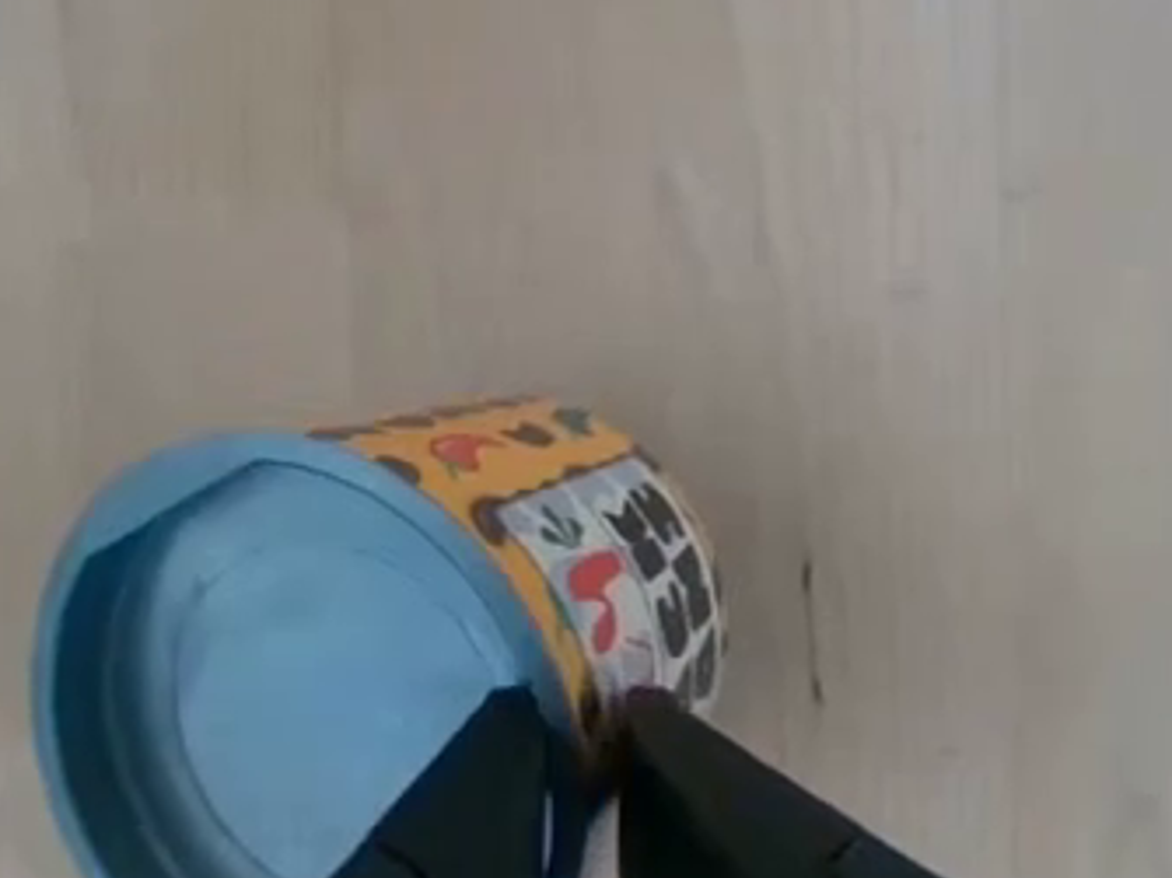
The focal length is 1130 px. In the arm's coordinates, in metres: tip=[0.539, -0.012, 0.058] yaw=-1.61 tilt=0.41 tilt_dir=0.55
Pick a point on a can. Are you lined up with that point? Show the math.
Can: pixel (327, 578)
Going straight down, the gripper lands at: (593, 745)
Offset right in the image: about -0.028 m
Offset up in the image: about 0.016 m
Image right, in the arm's axes = (cos(yaw), sin(yaw)) = (cos(-1.61), sin(-1.61)) = (-0.039, -0.999)
Image up, in the arm's axes = (-sin(yaw), cos(yaw)) = (0.999, -0.039)
Move = offset right * image right + offset up * image up = -0.028 * (-0.039, -0.999) + 0.016 * (0.999, -0.039) = (0.017, 0.027) m
New position = tip + move = (0.539, -0.012) + (0.017, 0.027) = (0.556, 0.015) m
Distance to move = sqrt(0.017^2 + 0.027^2) = 0.032 m
Lined up (within 0.02 m)? 0.032 >= 0.02, so no
